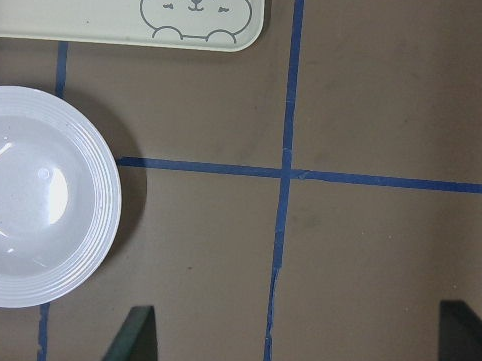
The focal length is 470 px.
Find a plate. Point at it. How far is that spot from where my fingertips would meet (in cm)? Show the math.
Where the fingertips would meet: pixel (294, 313), depth ≈ 16.0 cm
Plate: pixel (30, 181), depth ≈ 48.8 cm
Ahead = object depth − fingertip depth = 48.8 − 16.0 = 32.8 cm
Right of the fingertips ≈ -25.3 cm
Down from the fingertips ≈ -2.0 cm
Total distance = √(ahead² + right² + down²) = √(32.8² + (-25.3)² + (-2.0)²) = 41.5 cm
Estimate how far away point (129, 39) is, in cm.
48.7
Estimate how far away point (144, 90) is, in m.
0.491
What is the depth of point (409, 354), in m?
0.508
